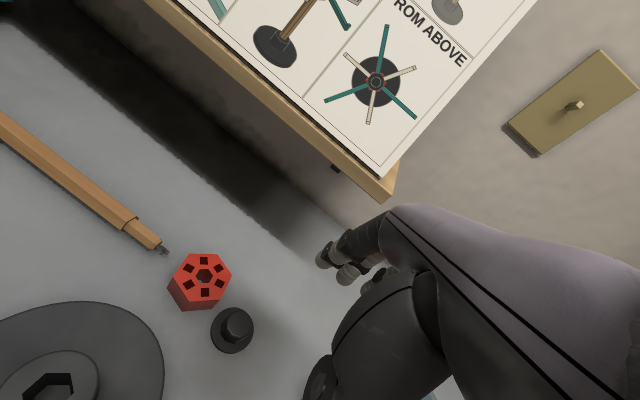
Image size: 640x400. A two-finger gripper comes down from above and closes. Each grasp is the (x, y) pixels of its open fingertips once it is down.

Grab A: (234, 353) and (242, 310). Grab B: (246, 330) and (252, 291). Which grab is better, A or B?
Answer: A

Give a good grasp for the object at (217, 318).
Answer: [[216, 353], [251, 311]]

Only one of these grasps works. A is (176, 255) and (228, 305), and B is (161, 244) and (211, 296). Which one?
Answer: A

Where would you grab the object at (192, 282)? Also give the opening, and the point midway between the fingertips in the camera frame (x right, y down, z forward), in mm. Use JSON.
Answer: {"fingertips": [[167, 266], [226, 301]], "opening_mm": 79, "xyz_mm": [-144, 100, 319]}

